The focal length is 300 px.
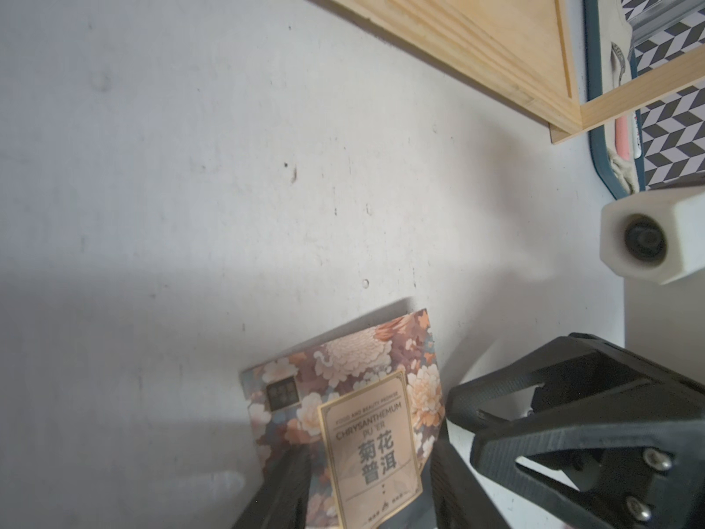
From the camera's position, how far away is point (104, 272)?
0.072 meters

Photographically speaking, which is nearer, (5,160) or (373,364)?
(5,160)

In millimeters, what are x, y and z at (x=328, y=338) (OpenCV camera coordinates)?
(-8, 26, 108)

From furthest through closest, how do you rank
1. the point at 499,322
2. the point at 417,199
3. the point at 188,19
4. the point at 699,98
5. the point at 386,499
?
the point at 699,98, the point at 499,322, the point at 417,199, the point at 386,499, the point at 188,19

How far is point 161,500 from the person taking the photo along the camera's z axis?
0.238ft

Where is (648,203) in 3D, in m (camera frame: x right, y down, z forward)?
(0.117, -0.023, 0.118)

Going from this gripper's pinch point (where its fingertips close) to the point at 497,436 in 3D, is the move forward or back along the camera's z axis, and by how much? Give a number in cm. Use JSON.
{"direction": "forward", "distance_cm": 2.2}

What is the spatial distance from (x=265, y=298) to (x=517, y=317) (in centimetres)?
17.1

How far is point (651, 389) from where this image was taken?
11.3 cm

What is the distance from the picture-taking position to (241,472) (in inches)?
3.33

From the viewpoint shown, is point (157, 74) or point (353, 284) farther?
point (353, 284)

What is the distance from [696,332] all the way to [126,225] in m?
0.210

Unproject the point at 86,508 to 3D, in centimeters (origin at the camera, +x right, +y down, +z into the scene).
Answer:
(-6.0, 5.2, 6.4)

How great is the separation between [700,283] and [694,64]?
18.1 cm

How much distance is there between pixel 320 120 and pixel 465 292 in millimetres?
109

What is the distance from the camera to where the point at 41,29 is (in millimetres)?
72

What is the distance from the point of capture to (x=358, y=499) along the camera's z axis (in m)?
0.107

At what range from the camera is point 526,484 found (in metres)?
0.108

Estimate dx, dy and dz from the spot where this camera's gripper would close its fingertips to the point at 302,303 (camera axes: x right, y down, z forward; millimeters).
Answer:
(-18, -43, 11)

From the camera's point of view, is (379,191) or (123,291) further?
(379,191)

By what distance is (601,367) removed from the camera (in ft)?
0.458

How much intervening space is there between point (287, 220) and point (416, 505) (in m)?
0.125

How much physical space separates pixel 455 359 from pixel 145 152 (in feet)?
0.488

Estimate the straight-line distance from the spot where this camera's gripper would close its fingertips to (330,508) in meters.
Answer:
0.028

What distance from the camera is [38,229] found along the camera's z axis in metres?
0.067

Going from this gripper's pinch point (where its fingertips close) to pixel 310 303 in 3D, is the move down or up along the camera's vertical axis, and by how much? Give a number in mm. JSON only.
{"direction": "up", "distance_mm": 43}

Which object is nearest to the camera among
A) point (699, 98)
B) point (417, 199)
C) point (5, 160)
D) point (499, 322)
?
point (5, 160)
